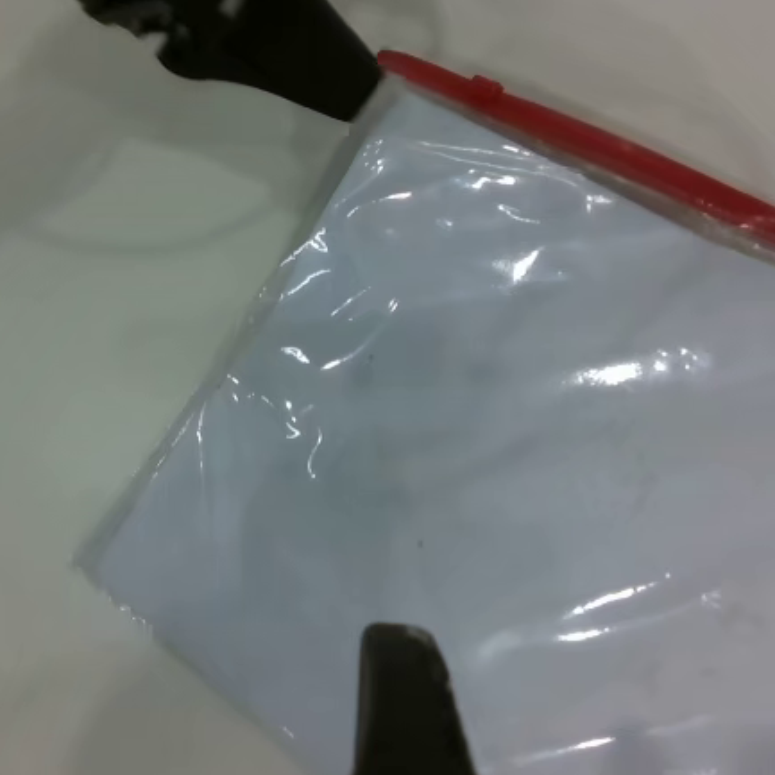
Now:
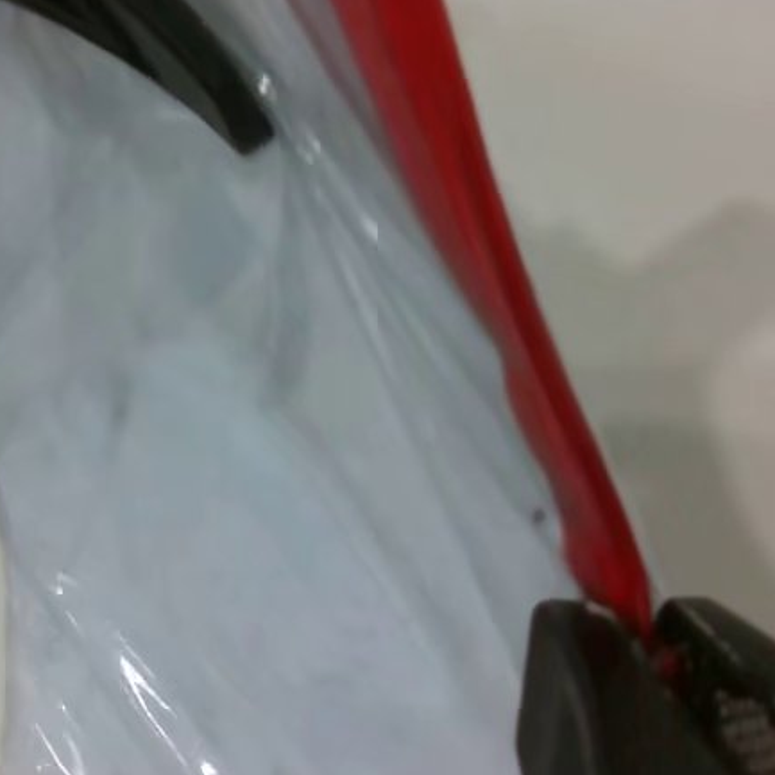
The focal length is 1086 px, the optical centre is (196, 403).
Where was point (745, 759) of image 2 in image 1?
on the gripper
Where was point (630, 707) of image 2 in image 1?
on the gripper
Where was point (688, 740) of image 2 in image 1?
on the gripper
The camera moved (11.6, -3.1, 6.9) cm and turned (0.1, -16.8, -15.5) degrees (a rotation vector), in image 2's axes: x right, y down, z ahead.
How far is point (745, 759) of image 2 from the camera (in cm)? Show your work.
Match in image 1: it moves with the camera, so can't triangulate
Estimated depth ≈ 9.7 cm
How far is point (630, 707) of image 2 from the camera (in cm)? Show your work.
Match in image 1: it moves with the camera, so can't triangulate
Estimated depth ≈ 10.4 cm
